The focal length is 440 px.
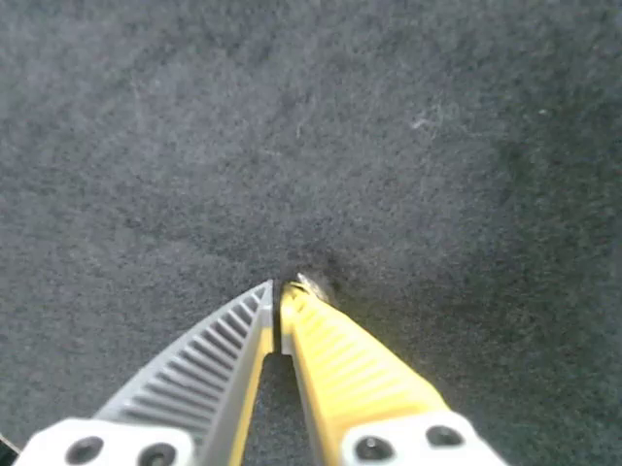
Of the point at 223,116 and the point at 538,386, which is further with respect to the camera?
the point at 538,386

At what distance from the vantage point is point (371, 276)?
11.1 cm

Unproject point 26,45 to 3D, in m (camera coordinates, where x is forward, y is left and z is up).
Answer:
(0.095, 0.059, 0.039)

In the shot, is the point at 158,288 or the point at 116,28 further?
the point at 158,288

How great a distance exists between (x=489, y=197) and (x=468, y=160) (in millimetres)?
10

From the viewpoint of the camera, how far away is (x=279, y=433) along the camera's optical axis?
12.9cm

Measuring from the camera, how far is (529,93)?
0.312 feet

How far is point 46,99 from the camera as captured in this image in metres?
0.099

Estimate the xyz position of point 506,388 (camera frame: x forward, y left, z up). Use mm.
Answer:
(120, -56, -44)

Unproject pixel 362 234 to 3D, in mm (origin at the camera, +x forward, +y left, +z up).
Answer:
(107, -15, -2)

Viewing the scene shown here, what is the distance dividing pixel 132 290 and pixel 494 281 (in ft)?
0.300

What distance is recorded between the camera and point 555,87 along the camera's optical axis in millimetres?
95

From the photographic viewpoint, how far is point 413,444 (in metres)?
0.067

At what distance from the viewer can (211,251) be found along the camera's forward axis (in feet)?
0.361

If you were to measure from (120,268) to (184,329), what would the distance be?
0.075 ft

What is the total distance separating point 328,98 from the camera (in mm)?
97

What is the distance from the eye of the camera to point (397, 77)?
0.095m

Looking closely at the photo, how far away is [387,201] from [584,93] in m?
0.047

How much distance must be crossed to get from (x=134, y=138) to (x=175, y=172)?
12mm

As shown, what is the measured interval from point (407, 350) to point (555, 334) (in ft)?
0.124

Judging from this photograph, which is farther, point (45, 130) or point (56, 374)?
point (56, 374)
